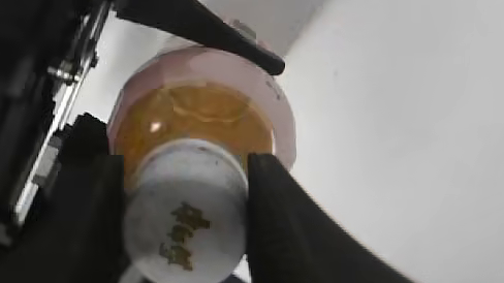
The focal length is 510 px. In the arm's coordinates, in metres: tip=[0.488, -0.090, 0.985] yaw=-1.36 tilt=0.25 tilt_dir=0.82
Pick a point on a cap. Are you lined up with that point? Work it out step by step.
Cap: pixel (185, 230)
Where the gripper would land: (187, 192)
Offset right in the picture: about 0.002 m
Offset up in the picture: about 0.000 m
Picture right, in the arm's axes = (cos(yaw), sin(yaw)) = (cos(-1.36), sin(-1.36)) = (0.209, -0.978)
Picture up, in the arm's axes = (-sin(yaw), cos(yaw)) = (0.978, 0.209)
Move = offset right * picture right + offset up * picture up = 0.002 * (0.209, -0.978) + 0.000 * (0.978, 0.209) = (0.000, -0.002) m
New position = tip + move = (0.488, -0.090) + (0.000, -0.002) = (0.488, -0.092) m
Distance to move = sqrt(0.000^2 + (-0.002)^2) = 0.002 m
Lined up (within 0.02 m)? 0.002 < 0.02, so yes
